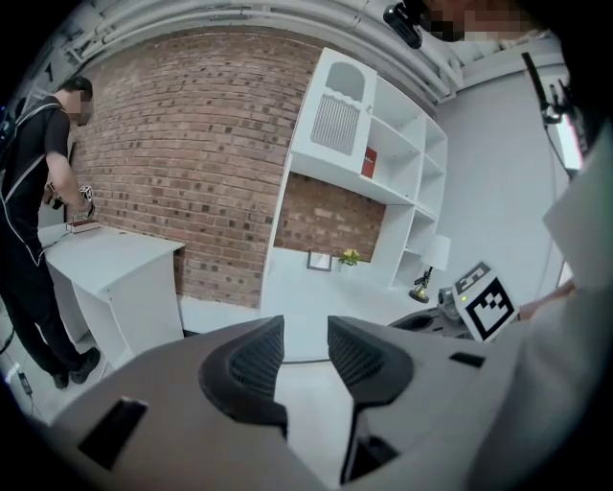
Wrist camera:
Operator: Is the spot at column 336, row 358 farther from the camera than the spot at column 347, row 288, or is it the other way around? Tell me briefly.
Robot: The spot at column 347, row 288 is the farther one.
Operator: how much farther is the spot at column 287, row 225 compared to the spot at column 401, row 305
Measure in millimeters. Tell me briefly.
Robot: Depth difference is 269 millimetres.
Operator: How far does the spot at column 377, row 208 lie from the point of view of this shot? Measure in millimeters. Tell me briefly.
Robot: Somewhere near 976 millimetres.
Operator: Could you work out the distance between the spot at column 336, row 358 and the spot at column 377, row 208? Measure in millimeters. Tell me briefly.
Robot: About 1076 millimetres, straight-line.
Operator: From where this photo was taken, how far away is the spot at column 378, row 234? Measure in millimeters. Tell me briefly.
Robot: The spot at column 378, row 234 sits about 1030 millimetres away.
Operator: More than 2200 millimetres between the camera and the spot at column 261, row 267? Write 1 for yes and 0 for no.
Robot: 0
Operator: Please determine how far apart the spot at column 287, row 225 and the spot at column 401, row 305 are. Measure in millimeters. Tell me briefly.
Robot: Best guess: 752 millimetres.
